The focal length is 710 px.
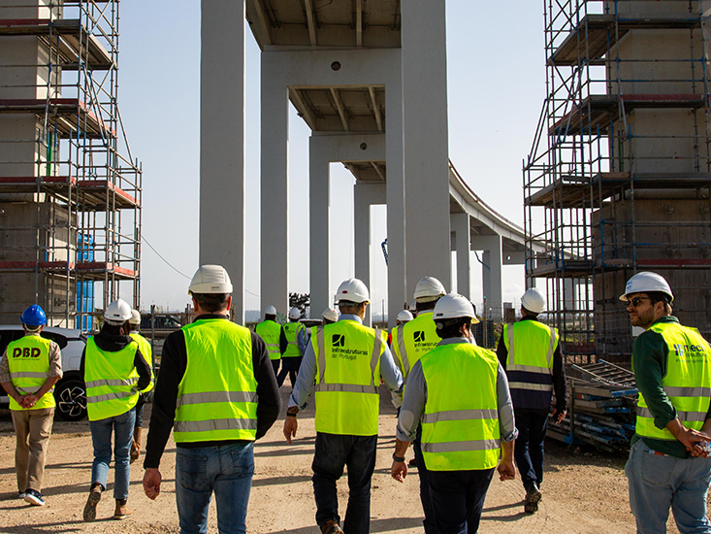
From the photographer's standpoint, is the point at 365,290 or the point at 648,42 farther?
the point at 648,42

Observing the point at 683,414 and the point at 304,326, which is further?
the point at 304,326

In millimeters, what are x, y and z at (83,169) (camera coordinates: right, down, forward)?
(-6636, -2383, 16938)

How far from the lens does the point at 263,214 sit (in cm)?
2114

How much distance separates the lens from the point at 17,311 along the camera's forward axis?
1600 cm

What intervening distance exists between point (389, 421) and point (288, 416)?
6480mm

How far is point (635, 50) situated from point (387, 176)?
814cm

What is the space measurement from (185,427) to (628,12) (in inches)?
726

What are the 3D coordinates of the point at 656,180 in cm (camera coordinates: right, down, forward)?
(686, -199, 1700)

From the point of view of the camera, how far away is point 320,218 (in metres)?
28.8

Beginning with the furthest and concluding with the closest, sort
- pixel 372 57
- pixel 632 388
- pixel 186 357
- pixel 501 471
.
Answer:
pixel 372 57 > pixel 632 388 > pixel 501 471 > pixel 186 357

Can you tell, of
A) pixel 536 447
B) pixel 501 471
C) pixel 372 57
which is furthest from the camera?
pixel 372 57

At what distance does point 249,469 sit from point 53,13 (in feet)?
56.4

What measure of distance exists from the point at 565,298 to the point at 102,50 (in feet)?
43.1

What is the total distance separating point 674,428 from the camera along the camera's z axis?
3730 millimetres

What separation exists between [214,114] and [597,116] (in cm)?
972

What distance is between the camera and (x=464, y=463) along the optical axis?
394 cm

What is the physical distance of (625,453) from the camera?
870 centimetres

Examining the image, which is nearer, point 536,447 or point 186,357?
point 186,357

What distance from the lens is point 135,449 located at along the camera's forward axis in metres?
6.46

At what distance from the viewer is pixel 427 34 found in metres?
15.6

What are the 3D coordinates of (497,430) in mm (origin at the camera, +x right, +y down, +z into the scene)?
(793, 923, 4109)

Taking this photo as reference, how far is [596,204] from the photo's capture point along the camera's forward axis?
1972cm
